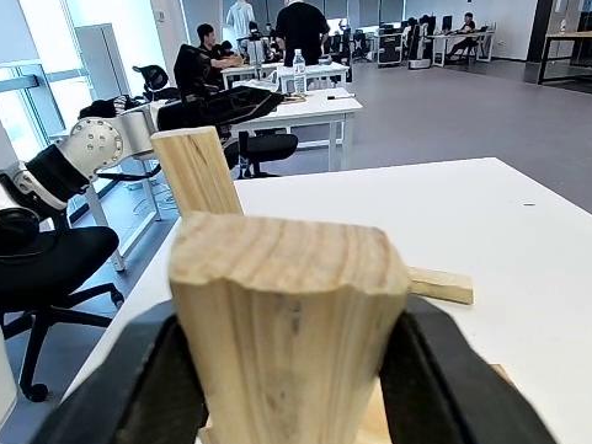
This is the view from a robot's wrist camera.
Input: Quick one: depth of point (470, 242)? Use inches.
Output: 19.4 in
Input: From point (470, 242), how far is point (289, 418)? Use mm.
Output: 474 mm
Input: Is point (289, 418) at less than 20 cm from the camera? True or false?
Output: true
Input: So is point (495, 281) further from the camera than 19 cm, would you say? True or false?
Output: true
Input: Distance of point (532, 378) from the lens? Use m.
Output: 0.288 m
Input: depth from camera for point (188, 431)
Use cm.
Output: 7.2 cm
